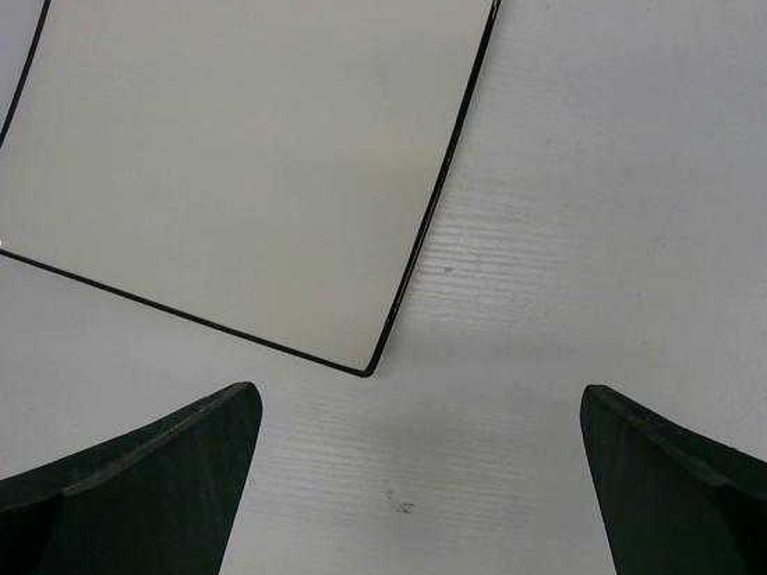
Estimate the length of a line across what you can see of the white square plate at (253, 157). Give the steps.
Actual size ≈ 22.6 cm
Opposite edges: (30, 51), (441, 186)
Size in pixels = √((441 - 30)² + (186 - 51)²) = 433 px
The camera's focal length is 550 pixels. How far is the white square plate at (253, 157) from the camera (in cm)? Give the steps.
Depth = focal length · actual size / size in pixels = 550 · 22.6 / 433 = 28.7 cm
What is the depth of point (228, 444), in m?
0.128
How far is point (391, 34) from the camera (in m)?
0.284
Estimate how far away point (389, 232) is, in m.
0.288
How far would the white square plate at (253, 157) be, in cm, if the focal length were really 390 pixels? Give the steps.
Depth = focal length · actual size / size in pixels = 390 · 22.6 / 433 = 20.4 cm
